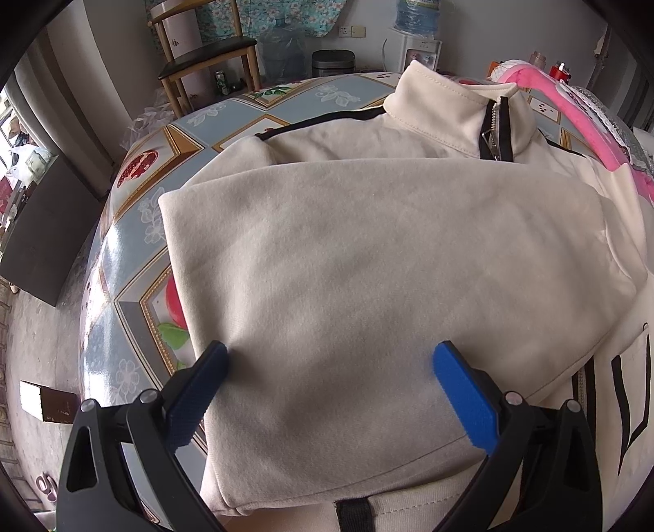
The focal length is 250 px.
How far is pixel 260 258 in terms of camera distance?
125mm

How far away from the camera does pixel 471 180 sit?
142 millimetres

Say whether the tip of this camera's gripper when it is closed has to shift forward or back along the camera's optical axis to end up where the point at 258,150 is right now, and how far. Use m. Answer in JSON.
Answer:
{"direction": "forward", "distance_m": 0.026}

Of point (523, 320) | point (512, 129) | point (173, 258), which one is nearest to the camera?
point (523, 320)

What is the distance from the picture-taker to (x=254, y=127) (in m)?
0.200

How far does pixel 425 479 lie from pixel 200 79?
5.474 ft

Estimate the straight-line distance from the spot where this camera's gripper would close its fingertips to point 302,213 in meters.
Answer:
0.071

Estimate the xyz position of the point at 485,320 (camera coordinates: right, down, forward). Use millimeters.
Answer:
(82, 23, 111)

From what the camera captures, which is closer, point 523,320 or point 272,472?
point 272,472

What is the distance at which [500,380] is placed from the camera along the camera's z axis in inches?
3.79

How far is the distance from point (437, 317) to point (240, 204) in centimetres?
12.5

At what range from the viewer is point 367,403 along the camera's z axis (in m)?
0.097

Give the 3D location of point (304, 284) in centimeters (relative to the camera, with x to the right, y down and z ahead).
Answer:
(-1.1, 0.4, 11.8)

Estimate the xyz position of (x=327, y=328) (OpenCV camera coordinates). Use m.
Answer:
(0.000, 0.023, 0.109)

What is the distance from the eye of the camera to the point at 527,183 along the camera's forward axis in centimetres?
14.3

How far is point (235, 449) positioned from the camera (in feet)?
0.277

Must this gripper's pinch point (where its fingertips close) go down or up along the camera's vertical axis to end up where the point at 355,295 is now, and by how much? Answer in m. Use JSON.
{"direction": "up", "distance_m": 0.026}

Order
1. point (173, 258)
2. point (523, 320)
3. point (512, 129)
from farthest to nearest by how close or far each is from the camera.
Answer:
point (512, 129) > point (173, 258) > point (523, 320)

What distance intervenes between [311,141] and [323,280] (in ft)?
0.380

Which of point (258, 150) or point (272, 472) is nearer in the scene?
point (272, 472)

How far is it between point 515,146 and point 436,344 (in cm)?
20.1

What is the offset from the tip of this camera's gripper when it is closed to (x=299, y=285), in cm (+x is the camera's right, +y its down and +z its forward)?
(-1.3, -3.0, -1.2)

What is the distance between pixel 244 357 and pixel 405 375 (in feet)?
0.240

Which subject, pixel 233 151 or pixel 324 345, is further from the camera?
pixel 233 151

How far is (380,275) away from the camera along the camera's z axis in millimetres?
122

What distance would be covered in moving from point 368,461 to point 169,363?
0.378 ft

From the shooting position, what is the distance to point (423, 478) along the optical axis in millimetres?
77
